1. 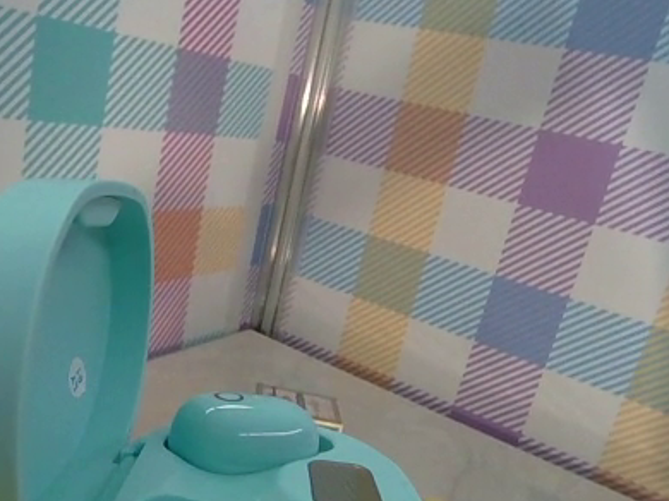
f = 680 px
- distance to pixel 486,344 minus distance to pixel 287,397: 154 mm
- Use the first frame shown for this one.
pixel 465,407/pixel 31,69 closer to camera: Pixel 31,69
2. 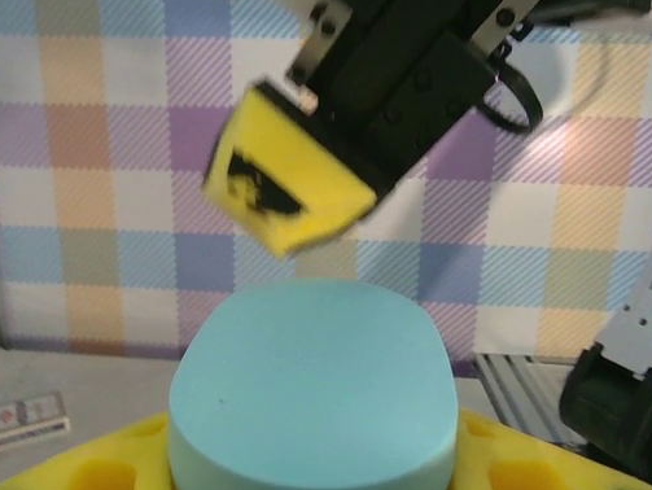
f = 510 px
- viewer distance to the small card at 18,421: 513 mm
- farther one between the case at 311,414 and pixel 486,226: Pixel 486,226
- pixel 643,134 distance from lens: 666 mm
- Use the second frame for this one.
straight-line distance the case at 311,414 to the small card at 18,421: 575 mm
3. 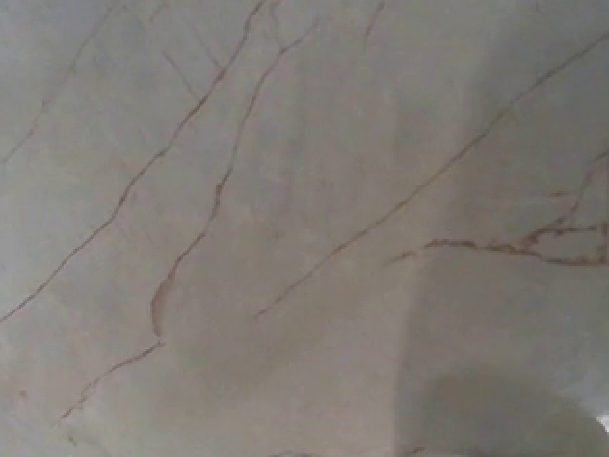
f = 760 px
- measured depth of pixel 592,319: 70 mm
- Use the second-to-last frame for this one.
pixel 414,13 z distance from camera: 167 mm
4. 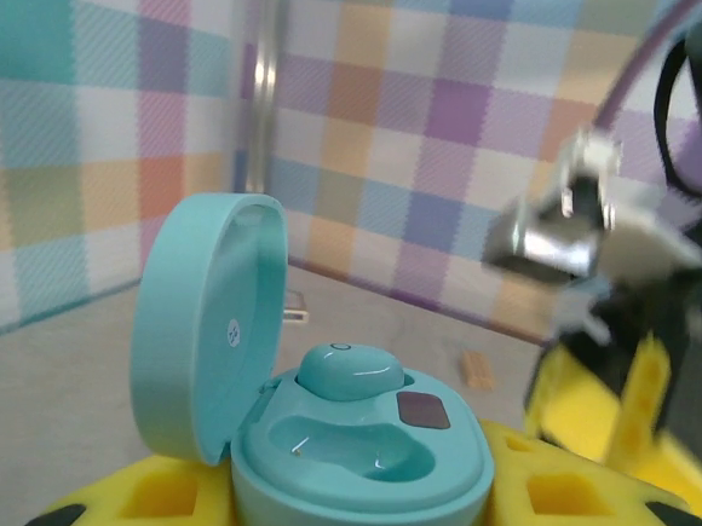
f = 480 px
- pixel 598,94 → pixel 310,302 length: 498 mm
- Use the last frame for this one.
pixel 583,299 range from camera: 719 mm
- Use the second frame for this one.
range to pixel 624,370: 391 mm
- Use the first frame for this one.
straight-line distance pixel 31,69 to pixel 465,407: 638 mm
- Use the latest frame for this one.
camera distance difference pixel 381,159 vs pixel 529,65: 123 mm
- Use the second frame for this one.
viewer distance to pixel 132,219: 728 mm
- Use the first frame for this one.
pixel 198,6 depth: 713 mm
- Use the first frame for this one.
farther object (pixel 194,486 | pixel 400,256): Pixel 400,256
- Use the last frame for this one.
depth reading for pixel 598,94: 650 mm
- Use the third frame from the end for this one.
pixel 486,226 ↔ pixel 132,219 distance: 501 mm
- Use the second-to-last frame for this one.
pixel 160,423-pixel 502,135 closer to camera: Pixel 502,135
